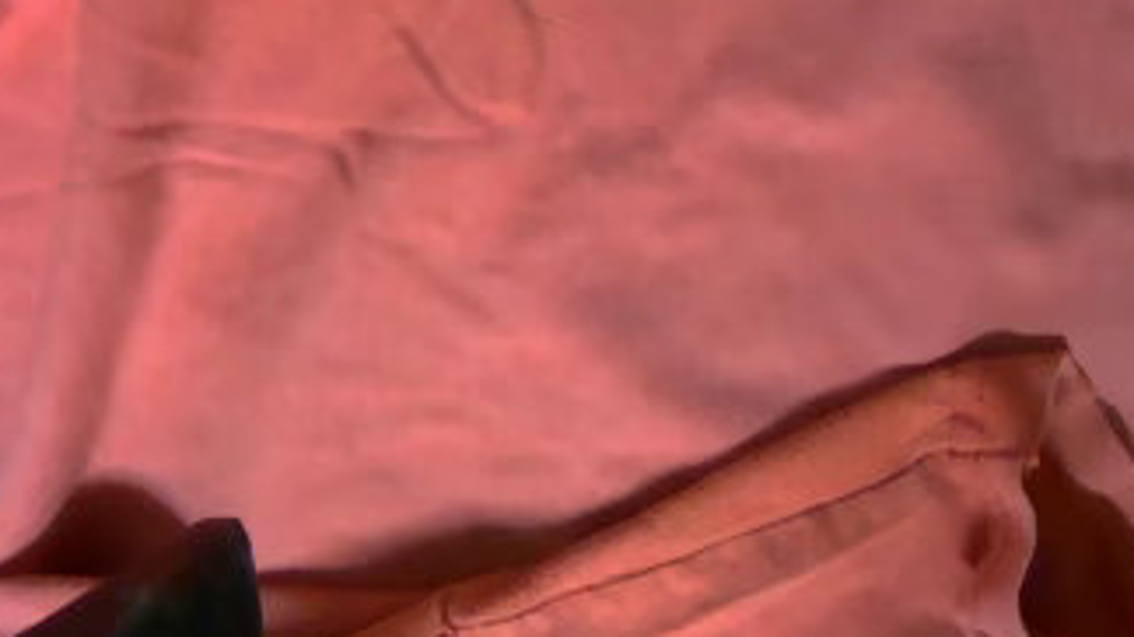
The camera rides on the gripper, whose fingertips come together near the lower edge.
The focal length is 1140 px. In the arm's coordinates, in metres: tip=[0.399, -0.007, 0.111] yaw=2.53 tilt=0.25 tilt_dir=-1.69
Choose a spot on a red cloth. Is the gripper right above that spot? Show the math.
Red cloth: pixel (530, 5)
Where the gripper would land: (772, 241)
Gap right in the image ~ -0.046 m
Gap up in the image ~ 0.042 m
Image right, in the arm's axes = (cos(yaw), sin(yaw)) = (cos(2.53), sin(2.53)) = (-0.819, 0.574)
Image up, in the arm's axes = (-sin(yaw), cos(yaw)) = (-0.574, -0.819)
Move = gap right * image right + gap up * image up = -0.046 * (-0.819, 0.574) + 0.042 * (-0.574, -0.819) = (0.014, -0.061) m
New position = tip + move = (0.399, -0.007) + (0.014, -0.061) = (0.413, -0.068) m
Length of the move = sqrt(0.014**2 + (-0.061)**2) = 0.063 m
Lined up (within 0.02 m)? 0.063 >= 0.02, so no
